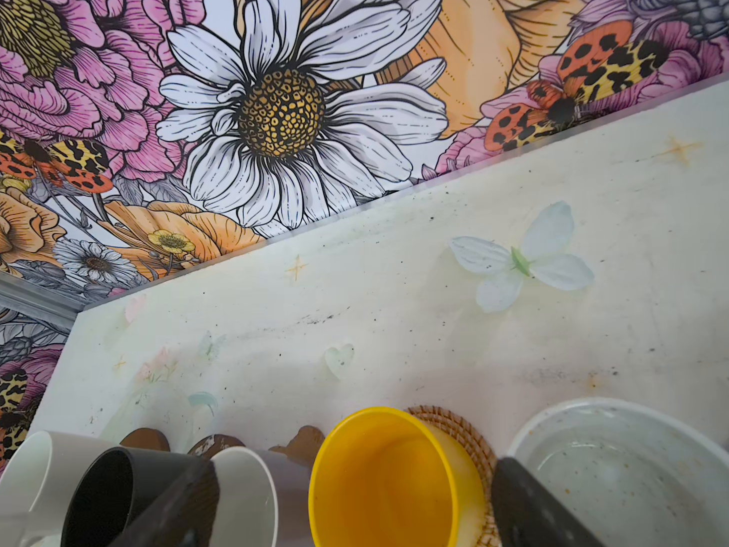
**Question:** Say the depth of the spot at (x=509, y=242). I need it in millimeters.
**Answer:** ~312 mm.

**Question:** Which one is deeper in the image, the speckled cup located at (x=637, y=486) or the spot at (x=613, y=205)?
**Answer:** The spot at (x=613, y=205).

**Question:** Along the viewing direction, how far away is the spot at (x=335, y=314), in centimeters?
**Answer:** ~36.2 cm.

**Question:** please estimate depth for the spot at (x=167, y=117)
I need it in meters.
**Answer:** ~0.341 m.

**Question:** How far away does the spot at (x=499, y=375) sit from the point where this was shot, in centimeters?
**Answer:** ~26.4 cm.

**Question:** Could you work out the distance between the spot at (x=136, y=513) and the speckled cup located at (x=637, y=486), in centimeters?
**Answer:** ~32.1 cm.

